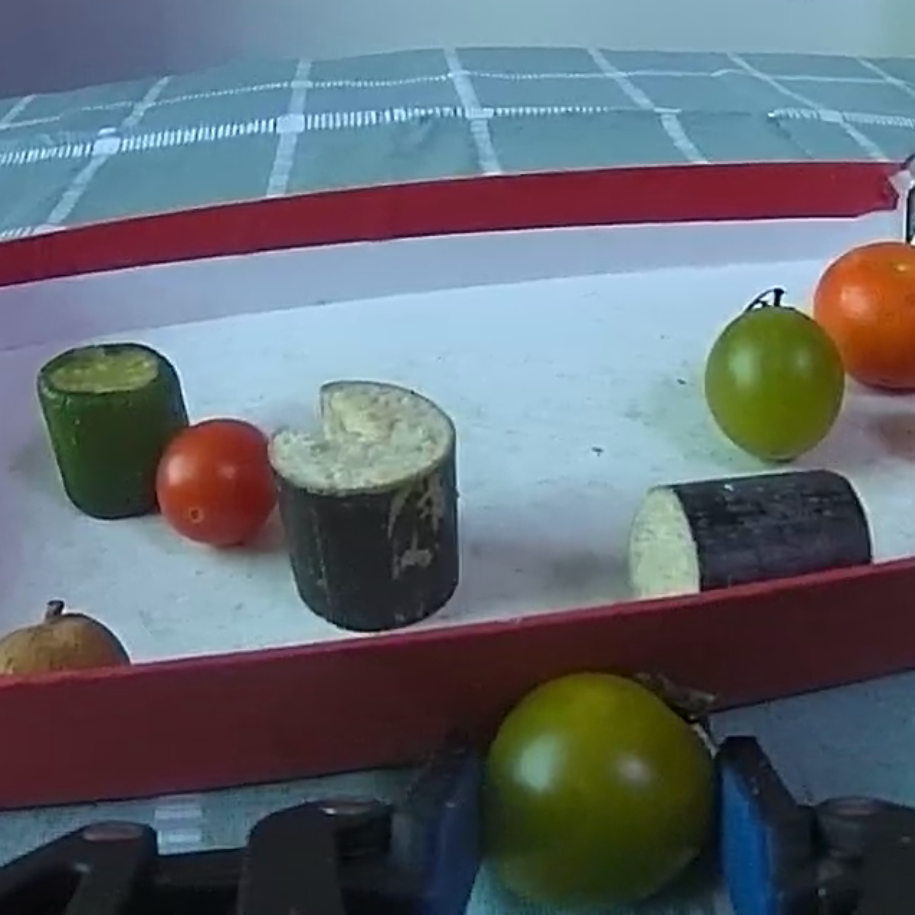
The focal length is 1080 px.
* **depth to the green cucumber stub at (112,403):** 21.1 centimeters
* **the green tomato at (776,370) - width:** 3.4 centimeters
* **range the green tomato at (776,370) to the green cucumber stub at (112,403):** 14.7 centimeters
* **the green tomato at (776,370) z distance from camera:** 24.1 centimeters
